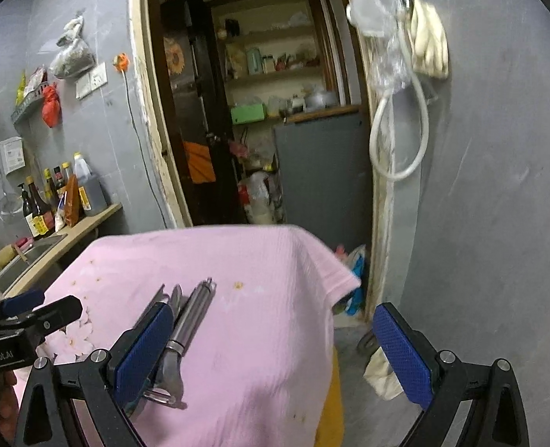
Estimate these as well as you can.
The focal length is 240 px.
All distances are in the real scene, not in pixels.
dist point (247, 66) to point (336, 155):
1.22 meters
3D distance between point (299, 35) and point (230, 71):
0.64 meters
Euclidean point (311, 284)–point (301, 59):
1.87 meters
